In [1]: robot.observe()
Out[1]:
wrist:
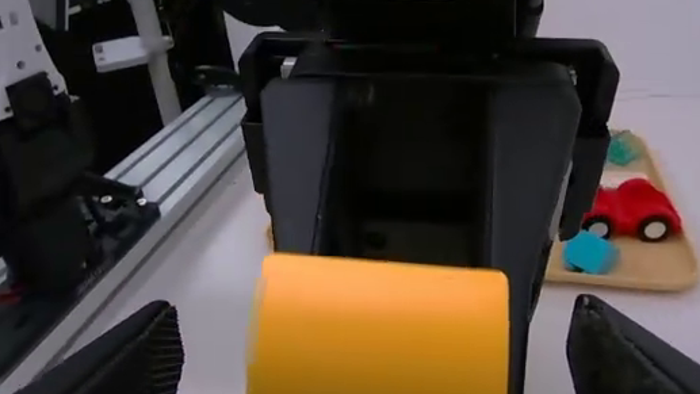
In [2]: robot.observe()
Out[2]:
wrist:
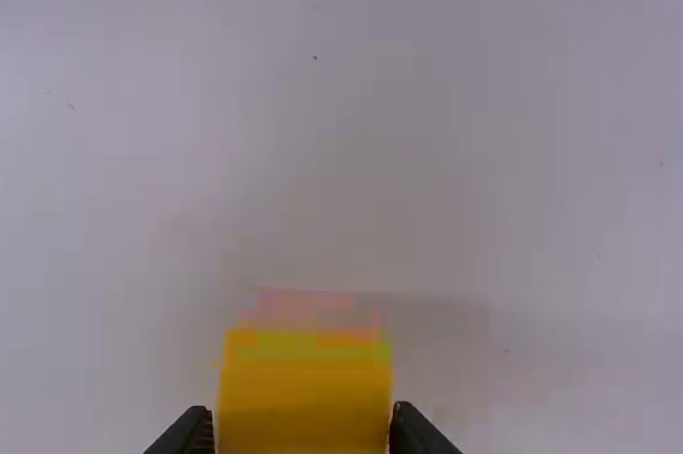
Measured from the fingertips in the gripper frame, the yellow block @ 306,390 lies 0.1 cm to the right, 1.0 cm up and 0.0 cm back.
